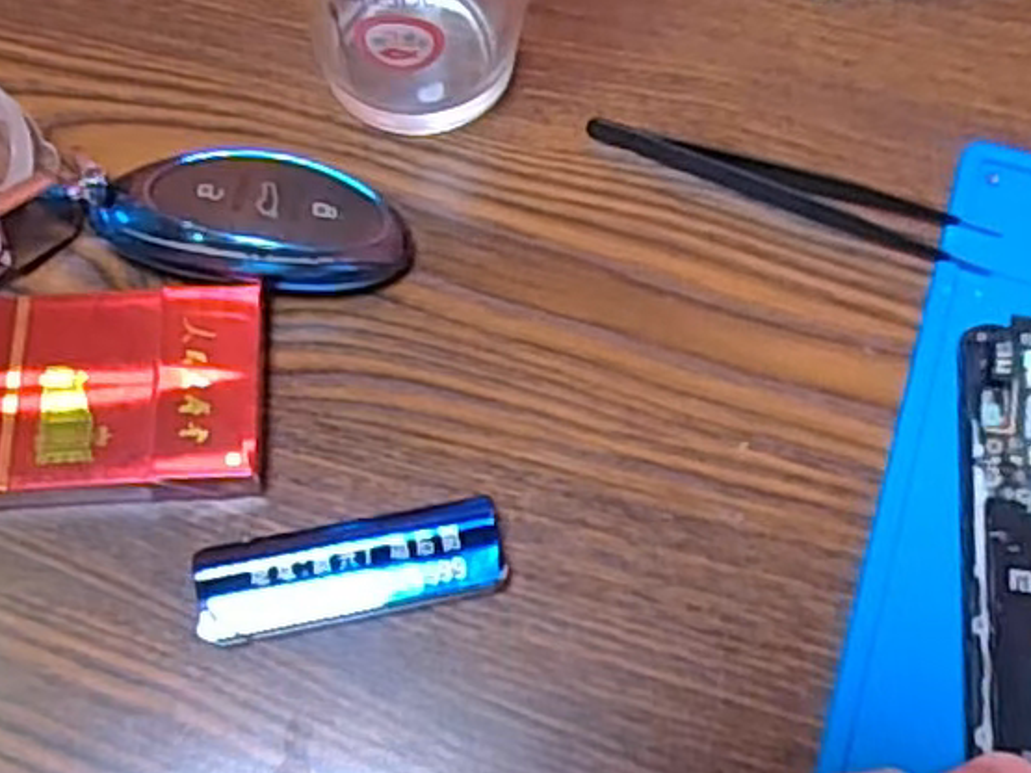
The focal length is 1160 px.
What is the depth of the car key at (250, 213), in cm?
31.6
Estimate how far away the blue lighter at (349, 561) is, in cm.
28.0
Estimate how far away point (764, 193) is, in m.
0.328
